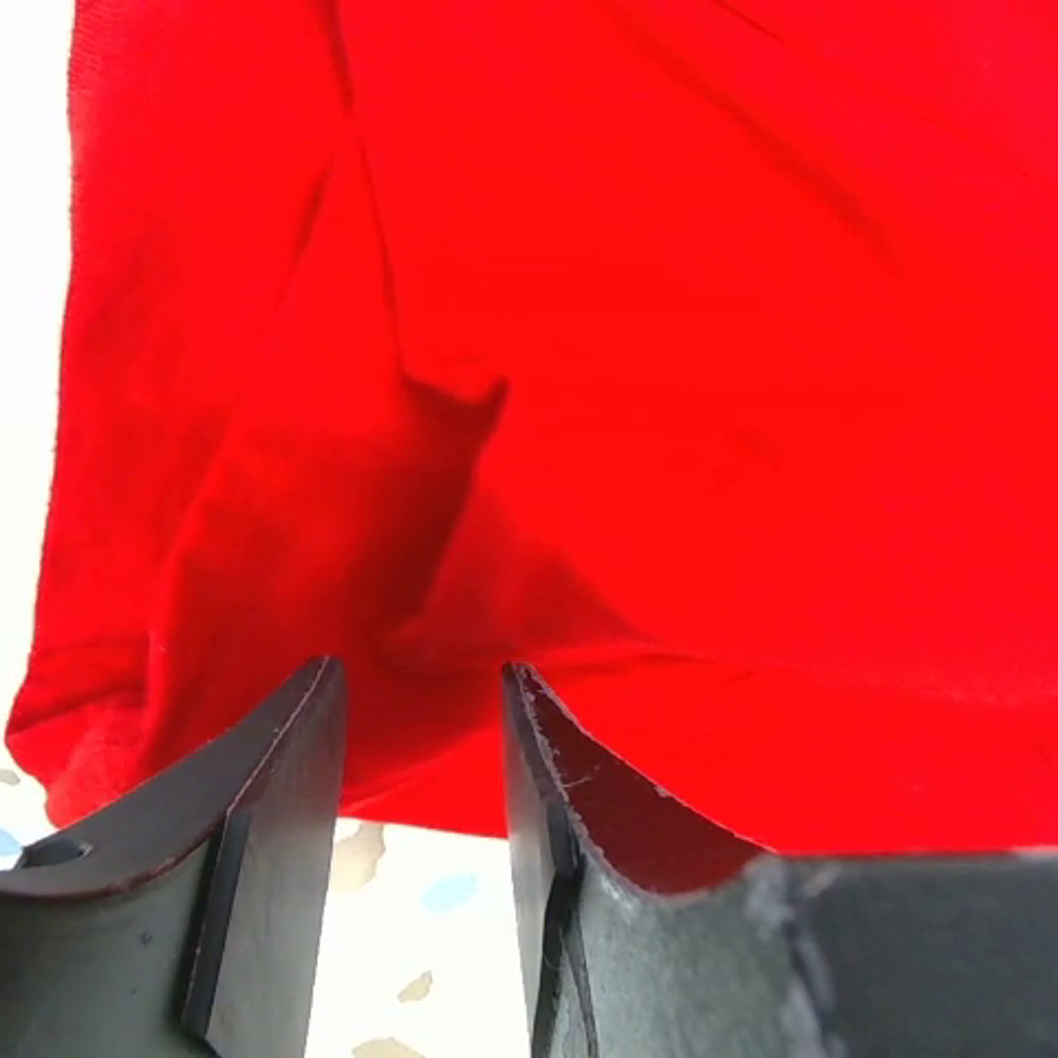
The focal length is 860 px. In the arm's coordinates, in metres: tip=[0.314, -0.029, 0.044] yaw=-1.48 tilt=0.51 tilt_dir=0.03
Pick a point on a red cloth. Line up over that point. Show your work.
Red cloth: pixel (682, 353)
Where the gripper would land: (421, 621)
Gap right in the picture ≈ 0.049 m
Gap up in the picture ≈ 0.052 m
Picture right, in the arm's axes = (cos(yaw), sin(yaw)) = (cos(-1.48), sin(-1.48)) = (0.091, -0.996)
Picture up, in the arm's axes = (-sin(yaw), cos(yaw)) = (0.996, 0.091)
Move = gap right × picture right + gap up × picture up = 0.049 × (0.091, -0.996) + 0.052 × (0.996, 0.091) = (0.056, -0.044) m
Goal = tip + move = (0.314, -0.029) + (0.056, -0.044) = (0.370, -0.073) m
Distance to move = √(0.056² + (-0.044)²) = 0.071 m
Already lined up (within 0.02 m)? 0.071 ≥ 0.02, so no
